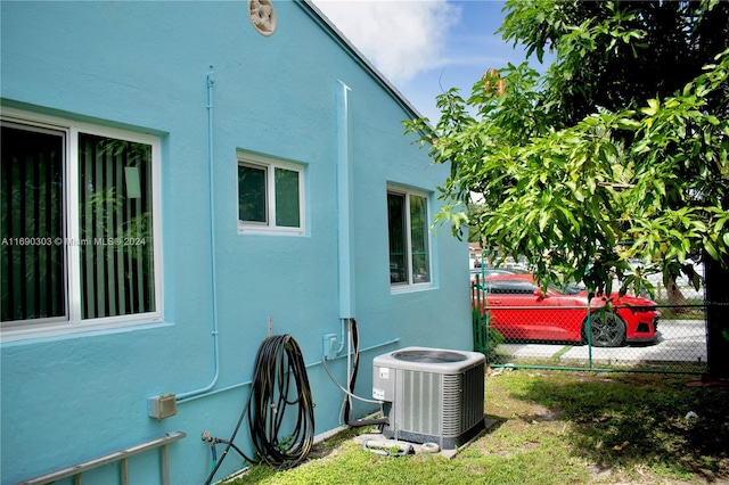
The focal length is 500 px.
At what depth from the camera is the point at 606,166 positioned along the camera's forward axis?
11.4ft

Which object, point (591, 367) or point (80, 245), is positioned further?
point (591, 367)

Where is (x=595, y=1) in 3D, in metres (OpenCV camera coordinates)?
(2.06, -2.15, 4.51)

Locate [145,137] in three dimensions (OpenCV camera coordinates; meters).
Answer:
(-1.63, -0.78, 3.75)

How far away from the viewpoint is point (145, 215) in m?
3.75

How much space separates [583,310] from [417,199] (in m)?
4.83

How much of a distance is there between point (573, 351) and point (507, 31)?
729 centimetres

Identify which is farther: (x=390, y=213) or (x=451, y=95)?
(x=390, y=213)

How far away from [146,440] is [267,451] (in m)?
1.20

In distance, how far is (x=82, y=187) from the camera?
3371 mm

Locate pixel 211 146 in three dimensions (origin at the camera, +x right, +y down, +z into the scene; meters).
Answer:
(-1.25, -0.78, 4.10)

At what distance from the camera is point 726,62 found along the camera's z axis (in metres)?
3.46

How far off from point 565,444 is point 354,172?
12.0ft

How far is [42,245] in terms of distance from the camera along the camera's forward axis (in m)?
3.15

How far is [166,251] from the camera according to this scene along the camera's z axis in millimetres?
3787

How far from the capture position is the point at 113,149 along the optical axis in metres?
3.57

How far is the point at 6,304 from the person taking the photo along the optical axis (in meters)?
2.96

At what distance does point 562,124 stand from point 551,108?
27cm

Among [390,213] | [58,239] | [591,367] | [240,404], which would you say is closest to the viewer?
[58,239]

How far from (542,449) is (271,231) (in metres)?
3.38

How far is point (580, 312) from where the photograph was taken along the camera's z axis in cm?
1037

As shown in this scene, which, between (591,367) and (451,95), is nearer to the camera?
(451,95)

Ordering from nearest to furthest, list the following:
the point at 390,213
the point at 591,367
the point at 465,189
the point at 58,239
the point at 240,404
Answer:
the point at 58,239 < the point at 240,404 < the point at 465,189 < the point at 390,213 < the point at 591,367
